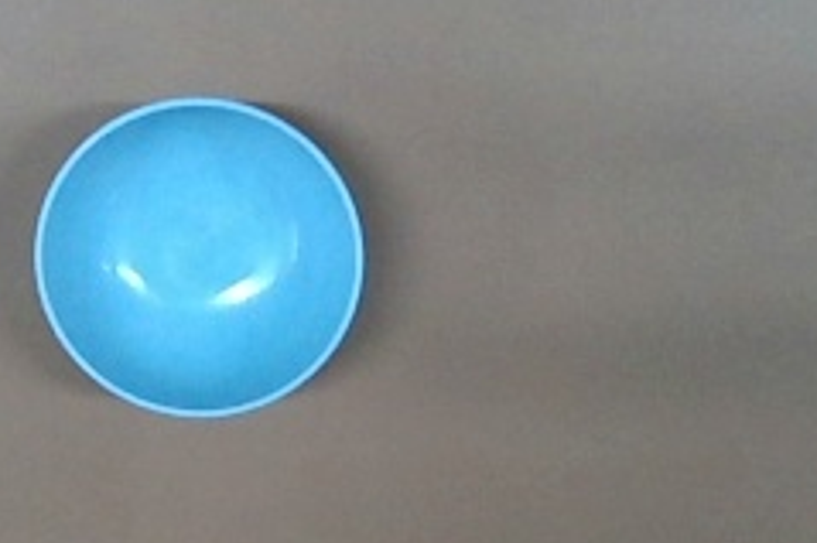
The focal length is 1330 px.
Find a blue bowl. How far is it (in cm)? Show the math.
Pixel: (199, 244)
Edge pixels: (35, 257), (360, 257)
Span in the image = 360 − 35 = 325 px
True span ≈ 13.8 cm
Depth = focal length × true span / span in the image = 1330 × 13.8 / 325 = 56.5 cm
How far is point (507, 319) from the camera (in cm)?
60.4
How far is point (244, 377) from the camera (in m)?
0.57
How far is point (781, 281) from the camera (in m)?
0.60
